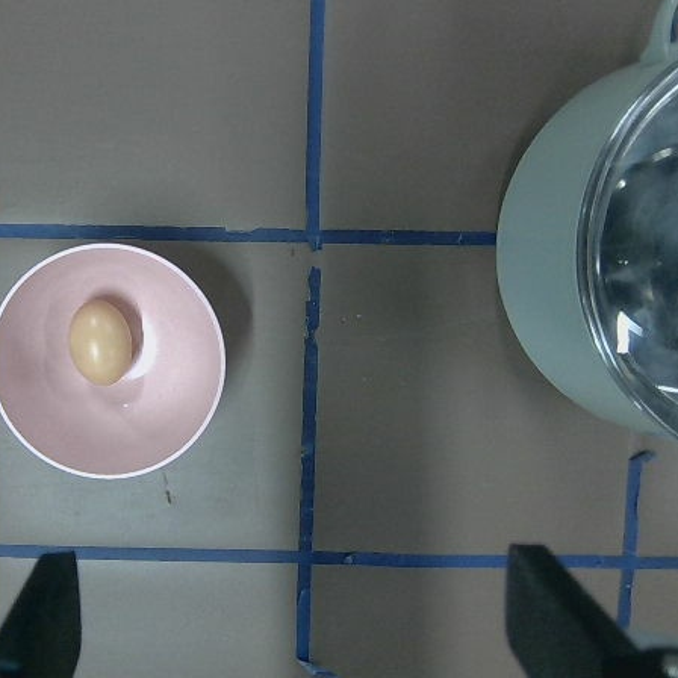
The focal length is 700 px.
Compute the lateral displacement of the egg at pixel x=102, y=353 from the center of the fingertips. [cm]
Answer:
10.0 centimetres to the left
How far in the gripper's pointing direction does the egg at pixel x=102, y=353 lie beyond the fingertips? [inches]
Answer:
12.3 inches
